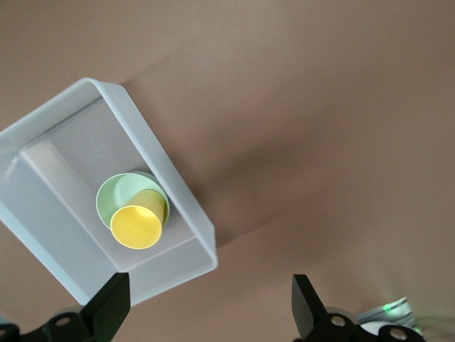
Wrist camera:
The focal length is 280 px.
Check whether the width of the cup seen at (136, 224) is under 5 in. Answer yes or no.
yes
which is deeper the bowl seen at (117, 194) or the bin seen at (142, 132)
the bowl
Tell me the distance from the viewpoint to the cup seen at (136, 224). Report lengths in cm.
Looks like 44.4 cm.
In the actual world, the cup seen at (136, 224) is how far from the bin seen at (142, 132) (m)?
My estimate is 0.150 m.
